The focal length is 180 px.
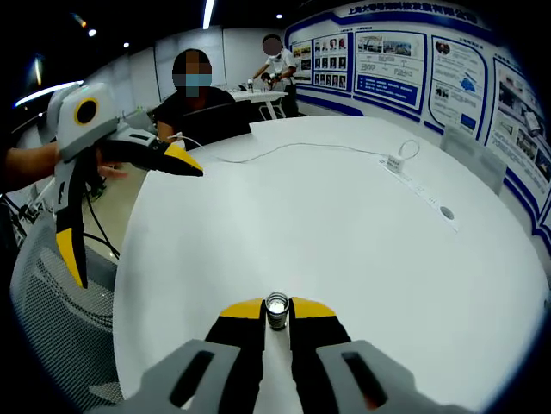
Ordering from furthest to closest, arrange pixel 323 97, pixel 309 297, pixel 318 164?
pixel 323 97, pixel 318 164, pixel 309 297

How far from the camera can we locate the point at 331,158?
0.407 meters

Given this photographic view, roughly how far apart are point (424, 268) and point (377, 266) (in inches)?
3.07

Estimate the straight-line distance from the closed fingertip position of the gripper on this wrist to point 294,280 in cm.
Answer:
6.5

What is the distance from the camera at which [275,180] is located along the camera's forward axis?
0.335 m

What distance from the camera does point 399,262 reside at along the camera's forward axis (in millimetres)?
192

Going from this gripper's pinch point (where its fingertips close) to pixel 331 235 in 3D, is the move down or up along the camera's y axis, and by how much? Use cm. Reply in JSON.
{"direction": "up", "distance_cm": 3.3}

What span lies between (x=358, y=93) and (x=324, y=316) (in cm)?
296.8

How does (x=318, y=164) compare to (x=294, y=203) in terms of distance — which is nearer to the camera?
(x=294, y=203)

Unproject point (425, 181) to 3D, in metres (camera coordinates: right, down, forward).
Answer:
(0.370, -0.080, 0.341)

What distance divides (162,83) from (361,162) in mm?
4691

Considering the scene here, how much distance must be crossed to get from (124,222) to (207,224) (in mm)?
1893

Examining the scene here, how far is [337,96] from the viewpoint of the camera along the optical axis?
253.2 centimetres

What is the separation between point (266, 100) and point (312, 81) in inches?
78.41

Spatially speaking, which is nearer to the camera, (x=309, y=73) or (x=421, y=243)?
(x=421, y=243)

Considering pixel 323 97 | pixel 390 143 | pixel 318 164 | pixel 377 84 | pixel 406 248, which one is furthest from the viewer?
pixel 323 97

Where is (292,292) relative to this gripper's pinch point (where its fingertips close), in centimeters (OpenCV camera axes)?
(1.0, 2.1, 5.2)

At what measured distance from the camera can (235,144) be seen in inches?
19.36

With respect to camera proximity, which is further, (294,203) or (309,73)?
(309,73)

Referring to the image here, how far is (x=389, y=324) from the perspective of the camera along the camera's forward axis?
0.451ft

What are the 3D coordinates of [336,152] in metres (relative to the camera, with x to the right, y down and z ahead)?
(0.148, -0.158, 0.433)

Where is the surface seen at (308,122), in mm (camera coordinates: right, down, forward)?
(123, -373, 668)

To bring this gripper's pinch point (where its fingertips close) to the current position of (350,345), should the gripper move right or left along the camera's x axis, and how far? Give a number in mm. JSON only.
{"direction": "right", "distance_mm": 23}

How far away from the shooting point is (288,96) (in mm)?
2043

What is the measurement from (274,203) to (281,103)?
7.500 ft

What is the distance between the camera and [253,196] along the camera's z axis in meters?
0.302

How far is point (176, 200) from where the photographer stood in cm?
30.3
